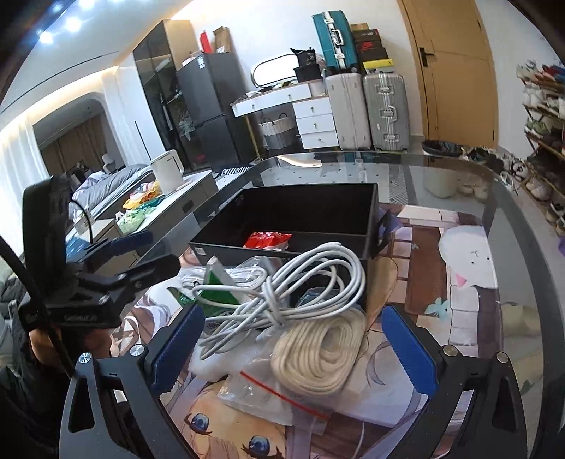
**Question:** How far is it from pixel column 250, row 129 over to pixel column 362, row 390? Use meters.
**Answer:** Around 2.52 m.

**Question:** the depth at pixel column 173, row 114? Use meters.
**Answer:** The camera is 2.14 m from pixel column 173, row 114.

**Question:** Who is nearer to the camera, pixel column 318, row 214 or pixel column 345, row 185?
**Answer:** Pixel column 345, row 185 is in front.

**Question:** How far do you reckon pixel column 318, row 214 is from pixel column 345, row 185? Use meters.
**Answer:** It comes to 0.06 m.

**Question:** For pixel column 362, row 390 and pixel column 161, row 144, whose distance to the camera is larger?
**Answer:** Pixel column 161, row 144 is further away.

